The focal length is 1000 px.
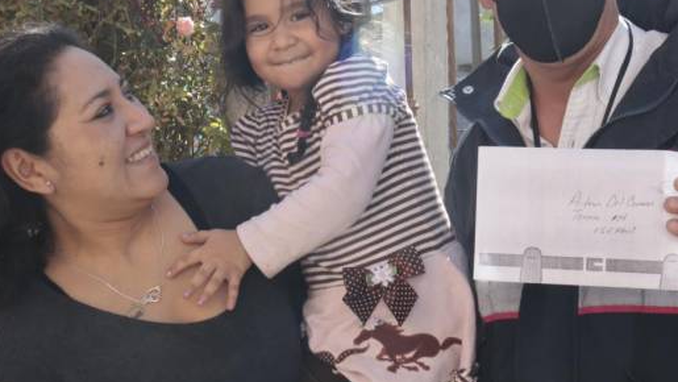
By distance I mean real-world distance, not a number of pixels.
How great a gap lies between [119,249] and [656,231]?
1045 millimetres

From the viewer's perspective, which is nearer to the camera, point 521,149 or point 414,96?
point 521,149

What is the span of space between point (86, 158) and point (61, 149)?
0.16ft

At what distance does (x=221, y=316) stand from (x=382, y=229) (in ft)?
1.15

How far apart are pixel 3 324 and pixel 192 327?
1.07ft

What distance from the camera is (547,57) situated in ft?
4.95

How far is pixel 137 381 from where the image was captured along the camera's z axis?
1738 millimetres

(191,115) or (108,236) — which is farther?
(191,115)

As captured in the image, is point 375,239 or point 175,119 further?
point 175,119

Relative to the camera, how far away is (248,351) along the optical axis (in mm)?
1828

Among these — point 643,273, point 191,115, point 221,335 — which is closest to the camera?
point 643,273

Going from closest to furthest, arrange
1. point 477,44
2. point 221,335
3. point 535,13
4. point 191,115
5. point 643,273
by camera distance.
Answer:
point 643,273 < point 535,13 < point 221,335 < point 477,44 < point 191,115

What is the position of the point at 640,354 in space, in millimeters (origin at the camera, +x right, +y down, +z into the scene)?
(428, 232, 1415)

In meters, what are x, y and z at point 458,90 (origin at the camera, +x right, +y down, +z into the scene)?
(0.20, -0.17, 1.71)

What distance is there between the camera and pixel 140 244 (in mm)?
1892

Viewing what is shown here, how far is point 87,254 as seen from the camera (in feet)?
6.17

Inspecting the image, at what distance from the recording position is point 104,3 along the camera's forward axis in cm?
361

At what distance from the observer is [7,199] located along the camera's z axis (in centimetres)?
182

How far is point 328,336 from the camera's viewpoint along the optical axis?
1.89m

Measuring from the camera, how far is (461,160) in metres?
1.77

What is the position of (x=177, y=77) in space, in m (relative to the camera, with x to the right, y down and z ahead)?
(-0.61, -0.43, 3.76)

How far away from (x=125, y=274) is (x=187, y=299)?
129 mm

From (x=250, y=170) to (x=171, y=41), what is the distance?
1789 mm
